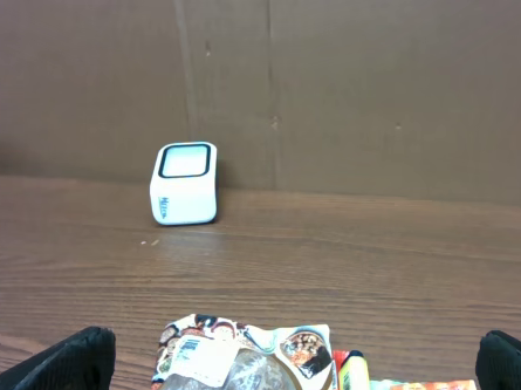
### I want to know the distance between the gripper fingertips and the white barcode label at pixel x=203, y=355.
Around 22 centimetres.

